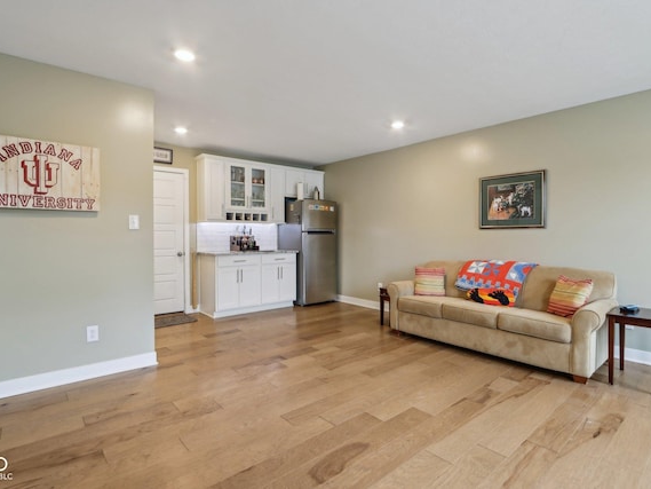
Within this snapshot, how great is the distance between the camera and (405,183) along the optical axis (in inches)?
198

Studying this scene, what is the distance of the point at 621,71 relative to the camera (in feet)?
9.01

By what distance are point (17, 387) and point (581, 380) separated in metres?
4.33

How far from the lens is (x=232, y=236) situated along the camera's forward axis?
557 centimetres

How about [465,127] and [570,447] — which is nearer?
[570,447]

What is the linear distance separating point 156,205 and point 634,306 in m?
5.49

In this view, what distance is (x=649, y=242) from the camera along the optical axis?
10.1ft

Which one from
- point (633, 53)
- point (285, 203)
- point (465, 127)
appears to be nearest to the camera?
point (633, 53)

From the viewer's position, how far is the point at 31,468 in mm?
1742

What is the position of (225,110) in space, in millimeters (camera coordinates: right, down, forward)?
(-1050, -1411, 3641)

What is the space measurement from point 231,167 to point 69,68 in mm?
2608

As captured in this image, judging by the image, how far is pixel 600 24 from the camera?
7.07ft

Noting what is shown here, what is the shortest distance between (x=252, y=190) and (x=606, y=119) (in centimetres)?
445

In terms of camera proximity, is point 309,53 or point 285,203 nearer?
point 309,53

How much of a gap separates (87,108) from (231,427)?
2707 millimetres

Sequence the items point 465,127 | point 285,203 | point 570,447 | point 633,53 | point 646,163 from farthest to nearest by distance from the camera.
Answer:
point 285,203 → point 465,127 → point 646,163 → point 633,53 → point 570,447

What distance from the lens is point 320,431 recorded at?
2.07m

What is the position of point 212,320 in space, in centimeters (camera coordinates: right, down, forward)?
(-157, 104, 478)

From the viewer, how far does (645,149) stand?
3110 millimetres

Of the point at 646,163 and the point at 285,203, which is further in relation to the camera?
the point at 285,203

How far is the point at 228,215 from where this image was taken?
5.29 metres

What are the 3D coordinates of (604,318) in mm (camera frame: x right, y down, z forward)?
(2269, 604, 2810)

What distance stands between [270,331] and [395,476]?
272 centimetres
